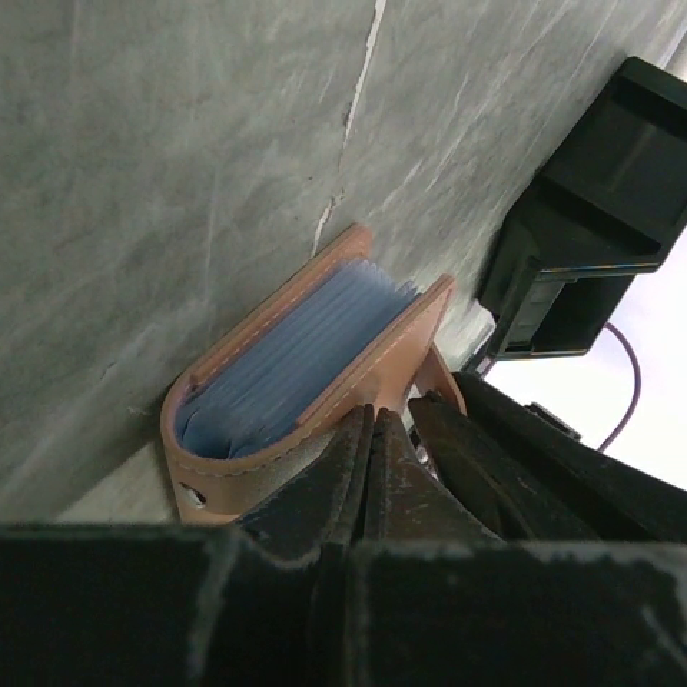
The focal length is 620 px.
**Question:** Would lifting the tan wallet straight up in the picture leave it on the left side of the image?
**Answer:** yes

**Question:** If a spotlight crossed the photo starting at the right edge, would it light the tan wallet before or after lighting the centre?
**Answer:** after

